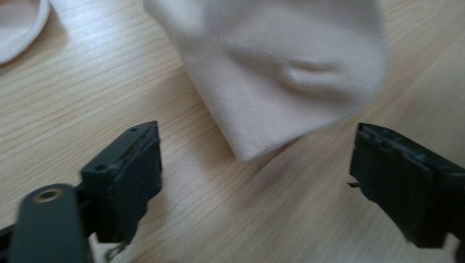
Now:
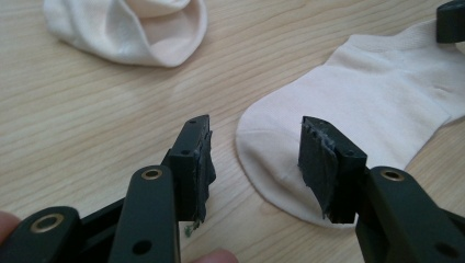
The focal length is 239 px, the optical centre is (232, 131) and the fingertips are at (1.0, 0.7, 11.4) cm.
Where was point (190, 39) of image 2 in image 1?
[27, 30]
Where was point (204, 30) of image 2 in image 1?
[44, 17]
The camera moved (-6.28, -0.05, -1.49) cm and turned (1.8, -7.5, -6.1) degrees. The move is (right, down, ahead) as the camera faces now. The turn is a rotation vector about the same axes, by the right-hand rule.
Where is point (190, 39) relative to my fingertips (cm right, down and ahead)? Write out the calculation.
Same point in image 1: (27, 30)
Lens distortion: small
Corrected for the turn = (27, 30) rotated by (-1.8, 7.5, 6.1) degrees = (88, 30)
Disparity in x = 88 - 190 = -102 px
Pixels from centre = 88 - 232 = -144 px
Depth = (focal length * move right - pixels from centre * move ahead) / disparity = (239 * (-6.28) - (-144) * (-1.49)) / (-102) = (-1500.92 - 214.56) / (-102) = -1715.48 / (-102) = 16.8 cm
Right of the camera = (x - centre x) * depth / focal length = (190 - 232) * 16.8 / 239 = -3.0 cm
Down from the camera = (y - centre y) * depth / focal length = (39 - 131) * 16.8 / 239 = -6.5 cm
Offset = (right, down, depth) - fingertips = (-3.0, -6.5, 16.8) - (1.0, 0.7, 11.4) = (-4.0, -7.2, 5.4) cm
Would closing now pinch that exact spot? no
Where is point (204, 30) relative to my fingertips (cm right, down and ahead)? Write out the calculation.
Same point in image 1: (44, 17)
Lens distortion: small
Corrected for the turn = (44, 17) rotated by (-1.8, 7.5, 6.1) degrees = (103, 19)
Disparity in x = 103 - 204 = -101 px
Pixels from centre = 103 - 232 = -129 px
Depth = (focal length * move right - pixels from centre * move ahead) / disparity = (239 * (-6.28) - (-129) * (-1.49)) / (-101) = (-1500.92 - 192.21) / (-101) = -1693.13 / (-101) = 16.8 cm
Right of the camera = (x - centre x) * depth / focal length = (204 - 232) * 16.8 / 239 = -2.0 cm
Down from the camera = (y - centre y) * depth / focal length = (30 - 131) * 16.8 / 239 = -7.1 cm
Offset = (right, down, depth) - fingertips = (-2.0, -7.1, 16.8) - (1.0, 0.7, 11.4) = (-3.0, -7.8, 5.4) cm
Would closing now pinch that exact spot? no
